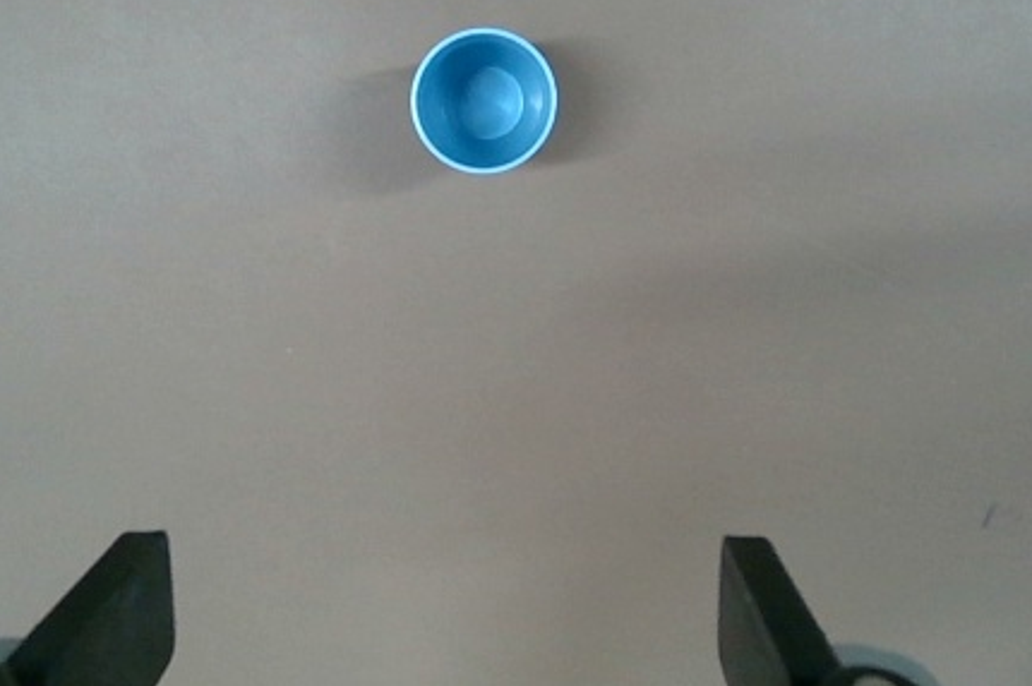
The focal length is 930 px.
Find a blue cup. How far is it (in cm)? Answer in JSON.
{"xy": [483, 87], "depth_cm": 58.5}
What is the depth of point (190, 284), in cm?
61.8
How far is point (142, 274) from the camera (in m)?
0.617
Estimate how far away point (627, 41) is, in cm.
60.0
